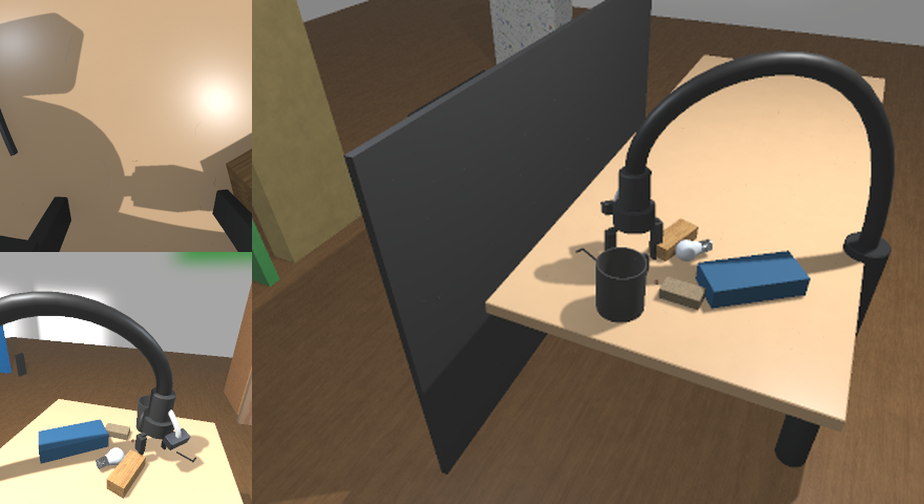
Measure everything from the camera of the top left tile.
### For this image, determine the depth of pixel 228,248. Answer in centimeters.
11.1 cm.

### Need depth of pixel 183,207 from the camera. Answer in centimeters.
10.1 cm.

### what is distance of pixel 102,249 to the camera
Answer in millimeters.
108 mm.

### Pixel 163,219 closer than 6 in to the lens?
Yes.

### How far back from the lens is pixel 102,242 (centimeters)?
10.7 cm.

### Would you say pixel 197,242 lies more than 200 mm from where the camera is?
No.

